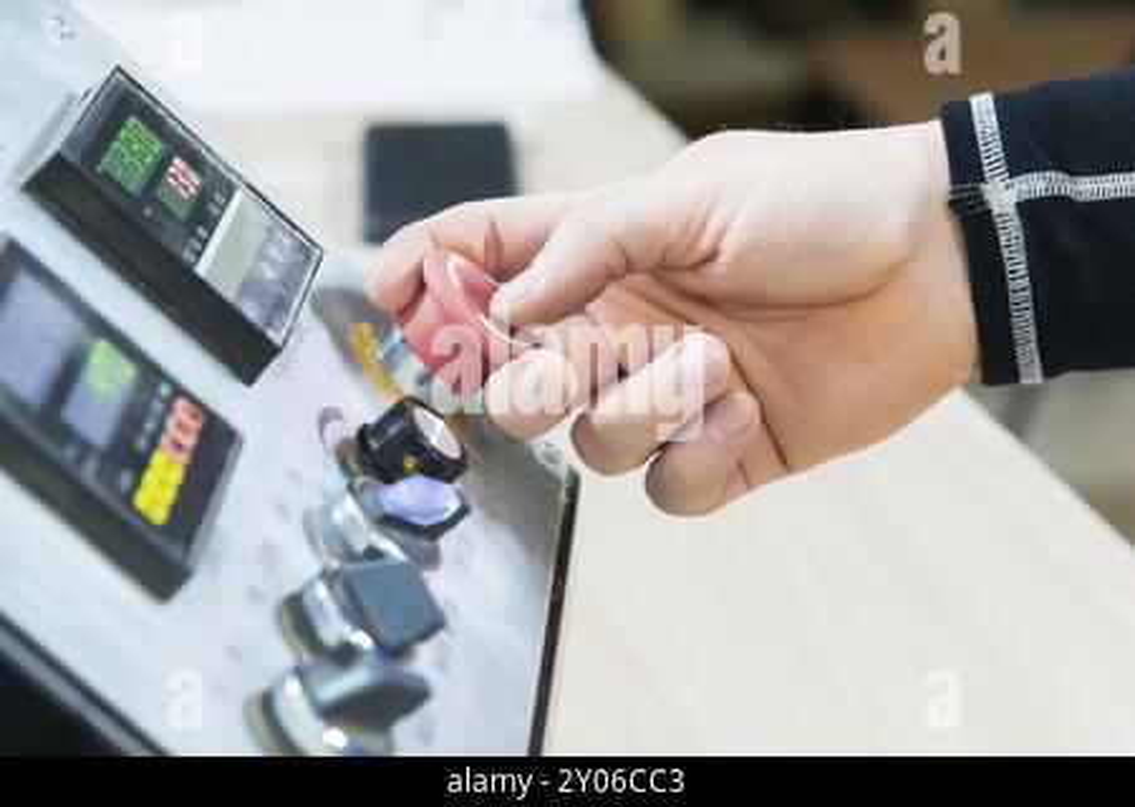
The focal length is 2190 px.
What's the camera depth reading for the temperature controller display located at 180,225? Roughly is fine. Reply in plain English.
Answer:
That's 55 centimetres.
